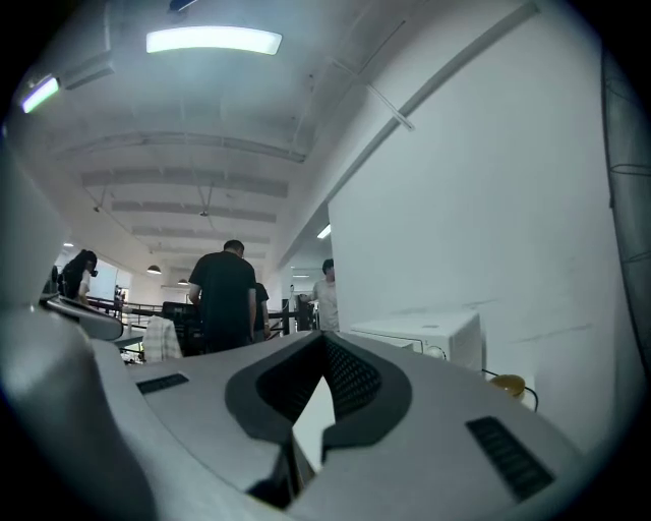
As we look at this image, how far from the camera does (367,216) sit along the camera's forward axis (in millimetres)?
992

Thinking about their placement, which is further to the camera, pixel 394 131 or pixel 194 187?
pixel 194 187

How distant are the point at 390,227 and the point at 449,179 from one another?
38.6 cm

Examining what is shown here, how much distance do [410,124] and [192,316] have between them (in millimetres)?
2015

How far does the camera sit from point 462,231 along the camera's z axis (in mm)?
476

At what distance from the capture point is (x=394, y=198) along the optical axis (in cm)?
79.4

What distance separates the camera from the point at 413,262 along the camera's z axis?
2.222 feet

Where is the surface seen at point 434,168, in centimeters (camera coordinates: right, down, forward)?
(50.2, -41.1, 56.6)

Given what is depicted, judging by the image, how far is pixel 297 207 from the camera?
92.31 inches

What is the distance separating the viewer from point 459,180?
473 millimetres

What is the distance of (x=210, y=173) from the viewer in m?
2.33

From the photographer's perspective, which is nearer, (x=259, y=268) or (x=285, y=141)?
(x=285, y=141)

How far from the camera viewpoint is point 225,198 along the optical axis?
305.5 centimetres

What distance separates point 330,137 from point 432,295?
180.9cm

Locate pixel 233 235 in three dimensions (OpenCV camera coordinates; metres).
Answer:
(-2.966, -0.686, 4.435)

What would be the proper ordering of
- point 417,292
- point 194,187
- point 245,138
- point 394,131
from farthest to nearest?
point 194,187
point 245,138
point 394,131
point 417,292

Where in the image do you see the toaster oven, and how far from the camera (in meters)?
(432, 337), 0.286 meters

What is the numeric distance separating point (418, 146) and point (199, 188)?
3.72 meters
